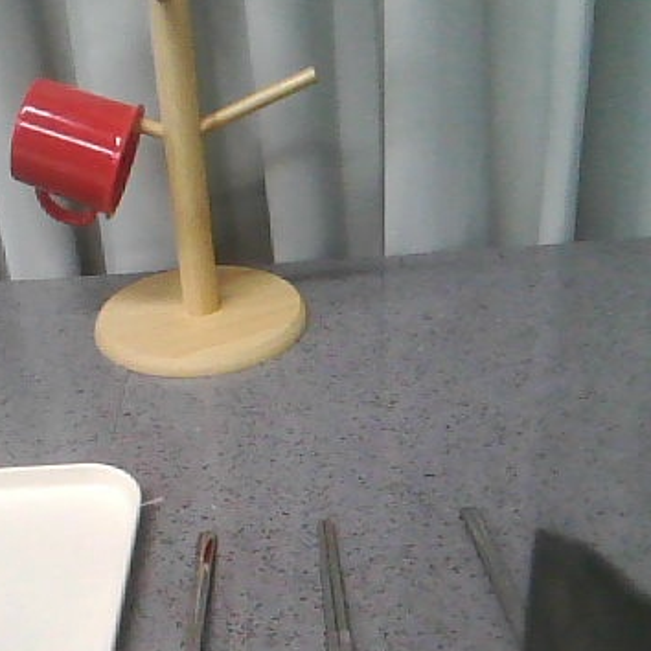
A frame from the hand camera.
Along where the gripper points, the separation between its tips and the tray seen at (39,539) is 0.296 metres.
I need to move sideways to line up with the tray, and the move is 0.102 metres left.
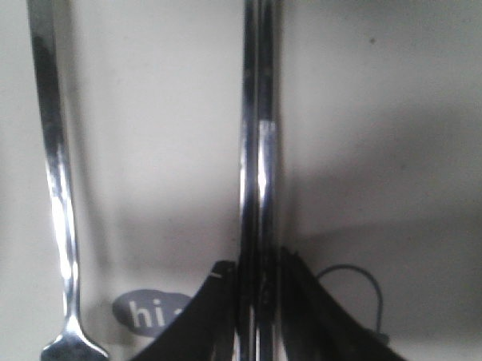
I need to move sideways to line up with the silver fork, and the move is 0.059 metres left.
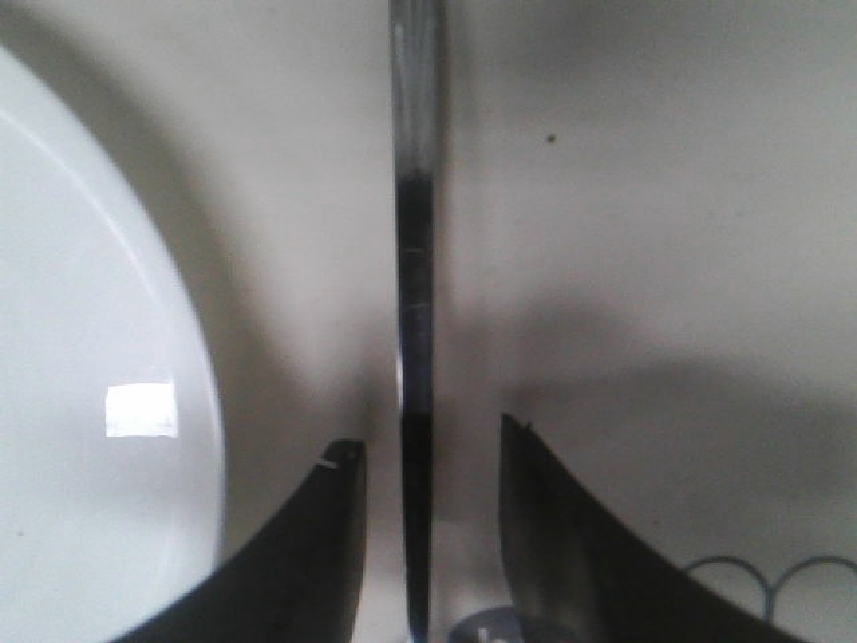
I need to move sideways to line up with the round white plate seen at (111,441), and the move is 0.065 metres left.
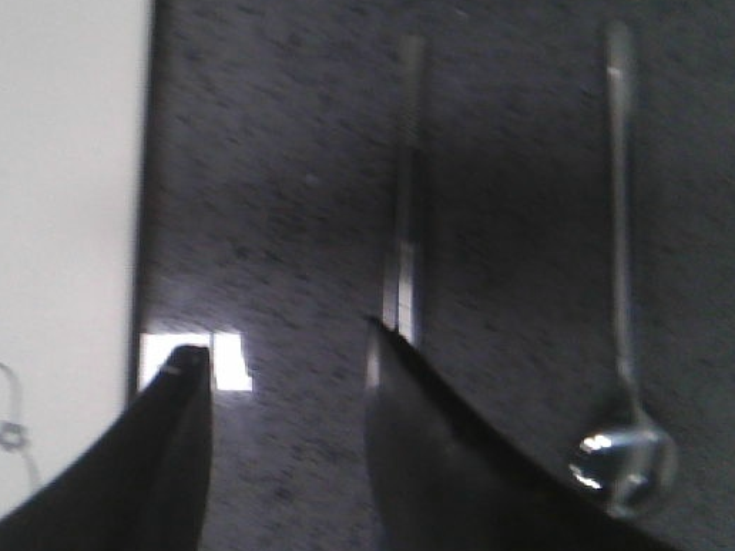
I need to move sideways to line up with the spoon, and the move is 0.117 metres right.
